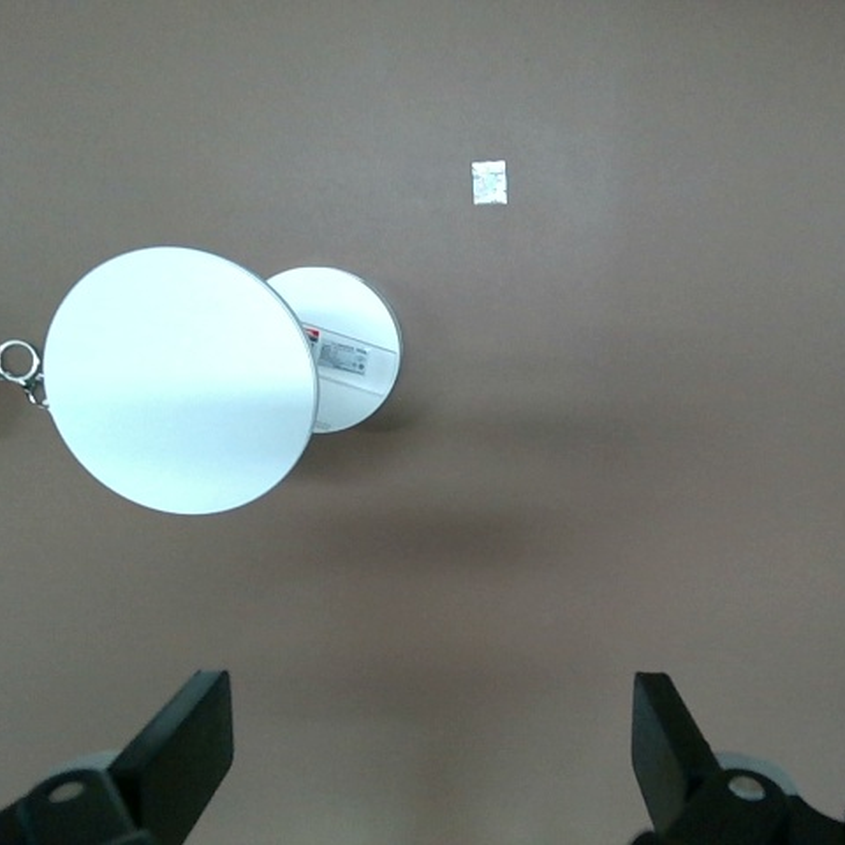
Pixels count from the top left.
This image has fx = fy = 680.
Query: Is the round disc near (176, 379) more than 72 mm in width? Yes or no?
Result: yes
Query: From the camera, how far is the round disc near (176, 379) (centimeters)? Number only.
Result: 29.2
